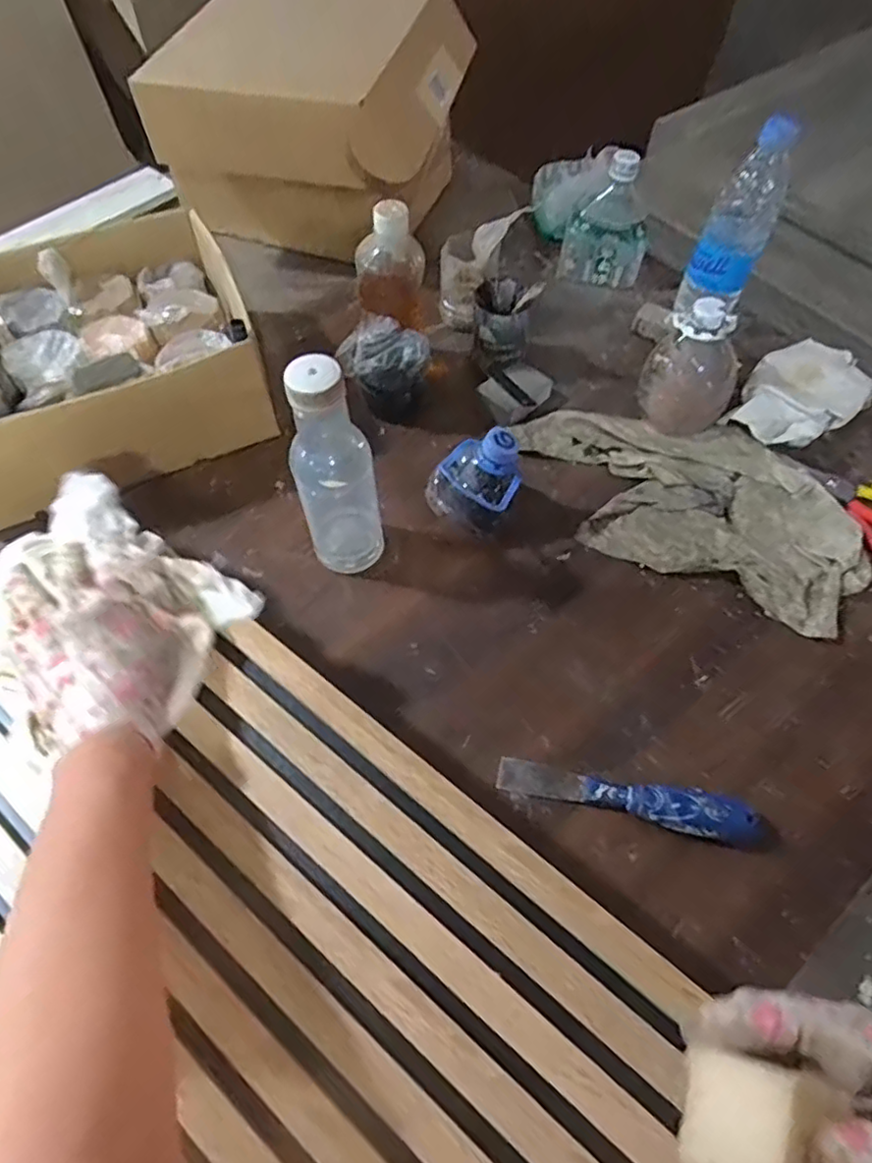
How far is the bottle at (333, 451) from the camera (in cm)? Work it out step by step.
Edge pixels: (299, 356), (364, 571)
True span across the view ≈ 18.4 cm
Apparent span = √((364 − 299)² + (571 − 356)²) = 225 px
Focal length ≈ 640 px
Distance from the camera = focal length × true span ÷ apparent span = 640 × 18.4 ÷ 225 = 52.3 cm
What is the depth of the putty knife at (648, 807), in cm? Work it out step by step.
Edge pixels: (498, 768), (769, 829)
True span across the view ≈ 20.6 cm
Apparent span = √((769 − 498)² + (829 − 768)²) = 278 px
Distance from the camera = focal length × true span ÷ apparent span = 640 × 20.6 ÷ 278 = 47.4 cm
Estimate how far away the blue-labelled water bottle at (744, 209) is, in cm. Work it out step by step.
Edge pixels: (774, 115), (686, 319)
True span across the view ≈ 24.0 cm
Apparent span = √((774 − 686)² + (319 − 115)²) = 222 px
Distance from the camera = focal length × true span ÷ apparent span = 640 × 24.0 ÷ 222 = 69.2 cm
